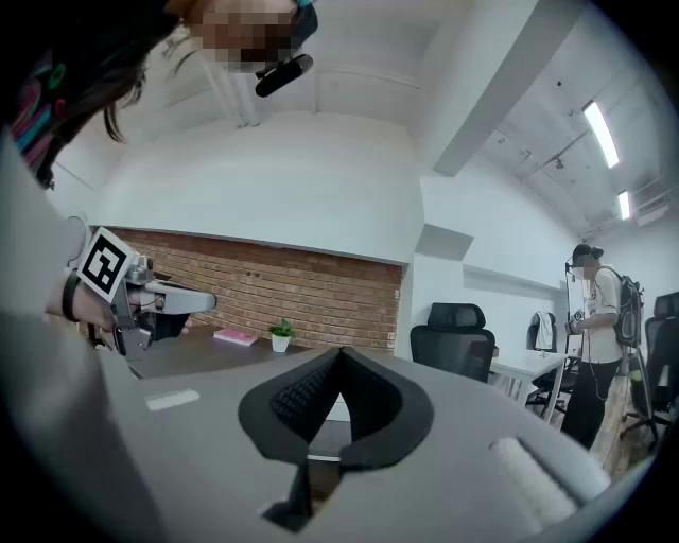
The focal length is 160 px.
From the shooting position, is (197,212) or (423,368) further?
(197,212)

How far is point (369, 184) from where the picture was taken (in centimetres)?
117.0

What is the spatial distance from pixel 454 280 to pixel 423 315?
1.128ft

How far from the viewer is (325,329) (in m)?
1.044

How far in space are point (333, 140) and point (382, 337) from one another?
175.7 cm

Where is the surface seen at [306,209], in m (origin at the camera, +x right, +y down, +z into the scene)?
(-0.259, -0.422, 1.090)

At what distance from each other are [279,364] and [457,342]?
102.2 centimetres

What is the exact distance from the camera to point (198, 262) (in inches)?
42.70

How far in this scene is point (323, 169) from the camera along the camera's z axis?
3.888ft

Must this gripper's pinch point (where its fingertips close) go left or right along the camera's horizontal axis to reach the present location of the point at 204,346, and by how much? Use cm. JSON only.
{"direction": "left", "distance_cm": 67.6}

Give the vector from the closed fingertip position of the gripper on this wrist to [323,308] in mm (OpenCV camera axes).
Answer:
(-126, 220, 970)

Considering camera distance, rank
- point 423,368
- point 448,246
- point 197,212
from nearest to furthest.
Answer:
point 423,368
point 448,246
point 197,212

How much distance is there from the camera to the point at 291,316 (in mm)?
1050

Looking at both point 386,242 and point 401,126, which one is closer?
point 386,242

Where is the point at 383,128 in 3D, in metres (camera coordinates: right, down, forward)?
(0.447, -1.520, 1.386)

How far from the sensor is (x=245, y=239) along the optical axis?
103.3cm

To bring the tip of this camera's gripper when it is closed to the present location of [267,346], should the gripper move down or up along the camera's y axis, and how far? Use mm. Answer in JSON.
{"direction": "down", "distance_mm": 424}

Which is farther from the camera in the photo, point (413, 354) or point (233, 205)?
point (233, 205)

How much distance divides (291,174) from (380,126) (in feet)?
3.852

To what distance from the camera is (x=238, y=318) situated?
3.337 ft

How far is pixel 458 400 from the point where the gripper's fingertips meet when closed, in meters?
0.082

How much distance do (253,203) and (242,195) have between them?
14.3cm

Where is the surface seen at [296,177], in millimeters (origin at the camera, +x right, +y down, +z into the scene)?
(-366, -726, 1153)

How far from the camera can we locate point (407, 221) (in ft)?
3.649

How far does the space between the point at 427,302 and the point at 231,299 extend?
4.462 ft

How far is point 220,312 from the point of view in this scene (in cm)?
101.5

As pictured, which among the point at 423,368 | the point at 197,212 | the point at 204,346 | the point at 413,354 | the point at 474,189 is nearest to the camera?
the point at 423,368
